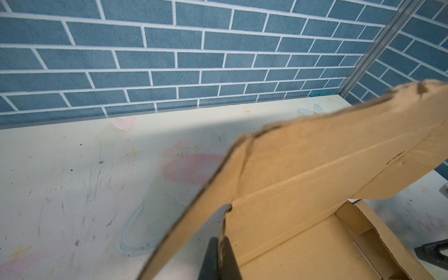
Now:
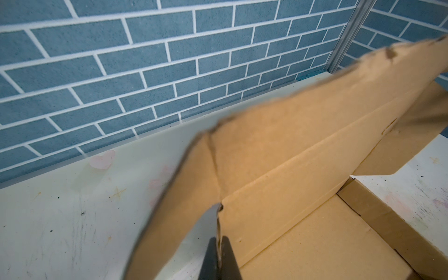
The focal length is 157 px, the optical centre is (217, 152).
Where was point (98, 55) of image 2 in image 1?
[144, 28]
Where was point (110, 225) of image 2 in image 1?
[124, 177]
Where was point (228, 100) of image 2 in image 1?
[244, 99]
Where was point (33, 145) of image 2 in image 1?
[66, 95]
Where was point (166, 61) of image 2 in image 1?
[200, 48]
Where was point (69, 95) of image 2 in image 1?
[111, 57]
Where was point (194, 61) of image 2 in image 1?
[223, 54]
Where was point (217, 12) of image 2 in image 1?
[252, 15]
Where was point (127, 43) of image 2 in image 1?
[171, 23]
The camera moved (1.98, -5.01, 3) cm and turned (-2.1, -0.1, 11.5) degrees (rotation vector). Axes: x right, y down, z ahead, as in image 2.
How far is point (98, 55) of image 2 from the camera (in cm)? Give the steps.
Same point in image 1: (144, 28)
Lens distortion: small, but non-square pixels can throw off triangulation
Depth by eye ≈ 27.6 cm
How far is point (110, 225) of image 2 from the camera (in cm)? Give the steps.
Same point in image 1: (124, 177)
Lens distortion: small, but non-square pixels can throw off triangulation
Depth by eye ≈ 27.5 cm
